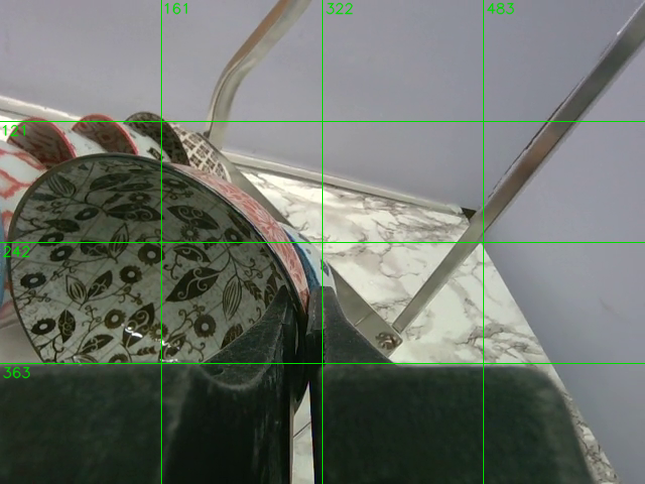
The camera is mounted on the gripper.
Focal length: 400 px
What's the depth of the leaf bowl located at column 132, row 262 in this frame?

0.173m

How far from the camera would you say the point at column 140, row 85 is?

0.462m

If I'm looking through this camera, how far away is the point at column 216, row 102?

0.371m

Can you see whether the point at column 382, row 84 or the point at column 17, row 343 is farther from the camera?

the point at column 382, row 84

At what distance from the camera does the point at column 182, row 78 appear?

0.465m

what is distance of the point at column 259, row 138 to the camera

0.534m

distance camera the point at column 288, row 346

0.094m

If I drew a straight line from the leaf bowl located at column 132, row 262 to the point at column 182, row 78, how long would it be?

0.365m

